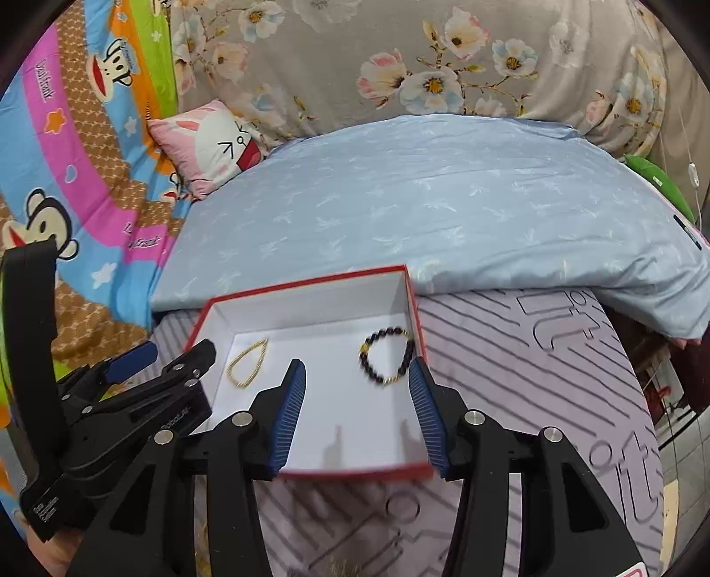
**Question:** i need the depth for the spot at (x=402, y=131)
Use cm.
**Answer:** 73.5 cm.

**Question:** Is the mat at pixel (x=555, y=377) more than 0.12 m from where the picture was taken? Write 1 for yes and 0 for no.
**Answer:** 1

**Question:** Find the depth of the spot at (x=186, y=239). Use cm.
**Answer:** 51.7 cm.

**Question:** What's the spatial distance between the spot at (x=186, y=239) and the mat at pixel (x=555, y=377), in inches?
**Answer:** 26.6 in.

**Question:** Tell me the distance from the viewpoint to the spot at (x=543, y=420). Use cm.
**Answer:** 17.7 cm.

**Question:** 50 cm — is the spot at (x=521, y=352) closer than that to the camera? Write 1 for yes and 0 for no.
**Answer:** 1

